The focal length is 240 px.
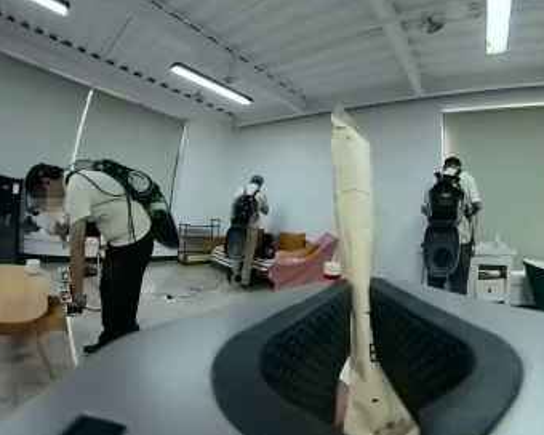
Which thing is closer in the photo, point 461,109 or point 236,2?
point 236,2

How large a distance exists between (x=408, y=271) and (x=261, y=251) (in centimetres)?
222.2

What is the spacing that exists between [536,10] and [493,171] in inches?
76.23

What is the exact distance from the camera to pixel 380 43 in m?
1.890

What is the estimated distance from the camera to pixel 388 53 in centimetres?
201.0

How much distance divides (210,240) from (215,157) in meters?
1.589

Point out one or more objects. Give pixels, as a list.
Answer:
- tube (352,234)

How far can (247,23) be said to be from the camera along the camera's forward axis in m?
2.009

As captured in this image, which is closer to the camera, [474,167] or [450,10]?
[450,10]

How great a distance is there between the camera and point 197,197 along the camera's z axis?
4767mm

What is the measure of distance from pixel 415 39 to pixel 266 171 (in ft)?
10.689

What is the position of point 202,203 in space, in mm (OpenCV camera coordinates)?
(-1326, -235, 4843)

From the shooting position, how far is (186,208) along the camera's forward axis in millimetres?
4656

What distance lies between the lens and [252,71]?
2834 mm

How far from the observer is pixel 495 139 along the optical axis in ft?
6.613

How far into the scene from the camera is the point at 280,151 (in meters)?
4.222

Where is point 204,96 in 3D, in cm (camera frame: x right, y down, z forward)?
(-131.2, -205.5, 412.1)

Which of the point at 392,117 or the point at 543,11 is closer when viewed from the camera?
the point at 543,11
